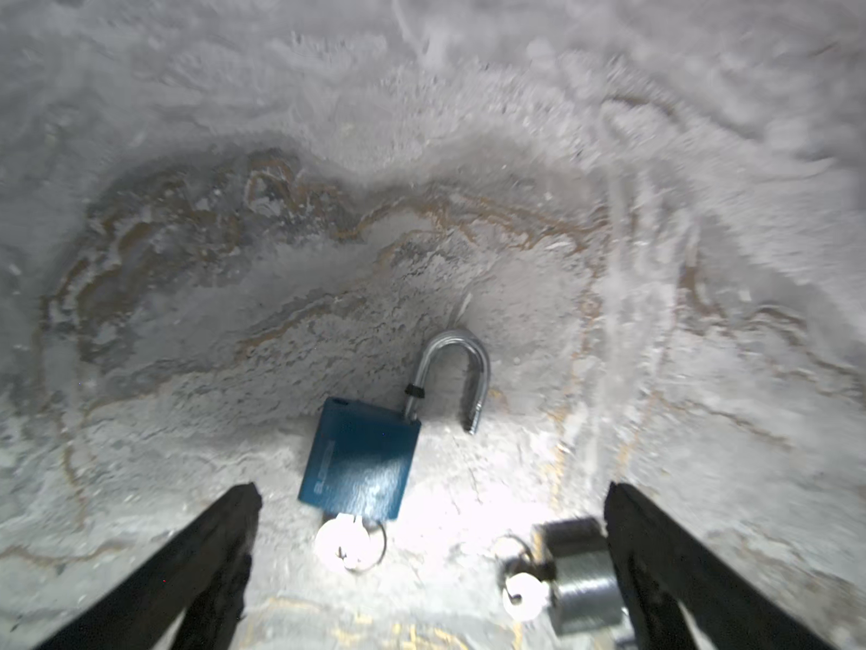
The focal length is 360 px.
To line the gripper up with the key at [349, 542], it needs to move 3 cm left.
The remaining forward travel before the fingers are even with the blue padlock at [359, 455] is 3 cm.
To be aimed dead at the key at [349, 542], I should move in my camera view down.
